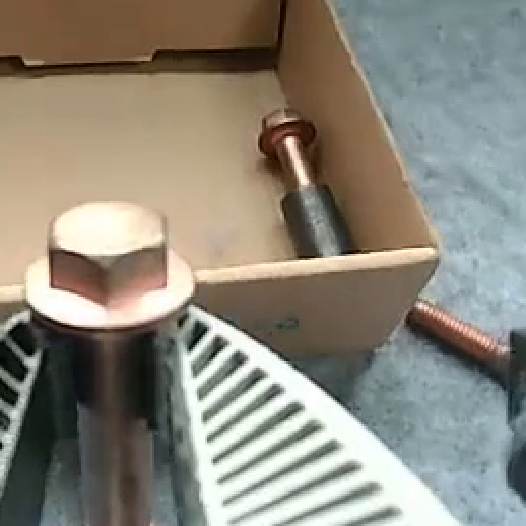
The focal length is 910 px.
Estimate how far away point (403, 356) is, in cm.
28.9
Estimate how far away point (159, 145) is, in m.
0.331
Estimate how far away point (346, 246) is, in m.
0.292
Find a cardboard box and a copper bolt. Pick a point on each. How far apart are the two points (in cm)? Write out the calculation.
Cardboard box: at (53, 66), depth ~ 34.9 cm
Copper bolt: at (289, 133), depth ~ 32.0 cm
Offset across the image ~ 8.9 cm
Depth offset = 34.9 - 32.0 = 2.9 cm
Total distance = sqrt(offset across the image**2 + depth offset**2) = sqrt(8.9**2 + 2.9**2) = 9.4 cm
